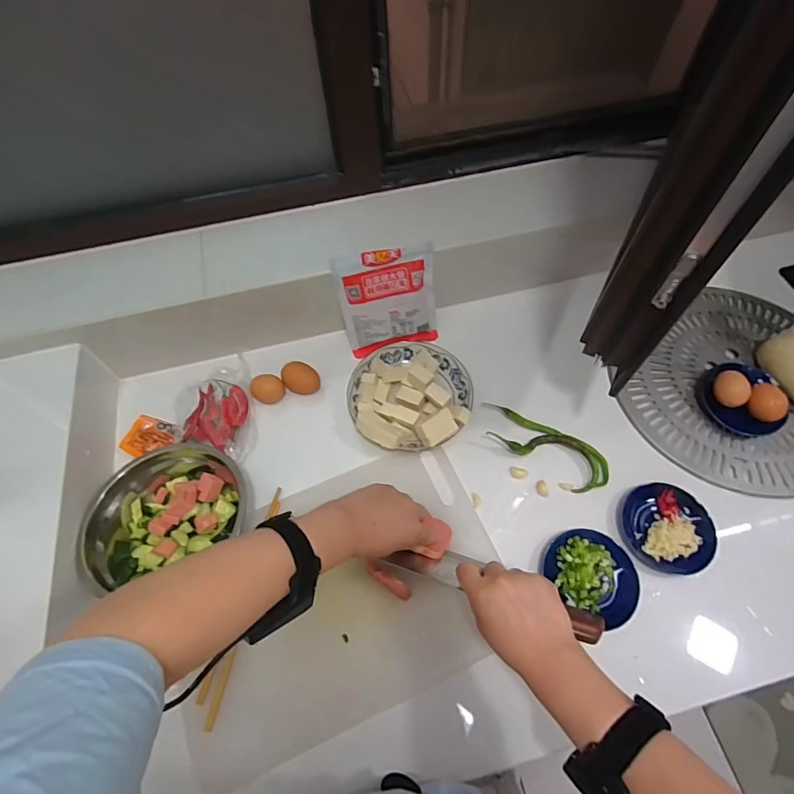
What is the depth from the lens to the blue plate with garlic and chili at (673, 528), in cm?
55.7
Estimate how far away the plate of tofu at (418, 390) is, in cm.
63.8
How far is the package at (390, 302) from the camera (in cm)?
67.1
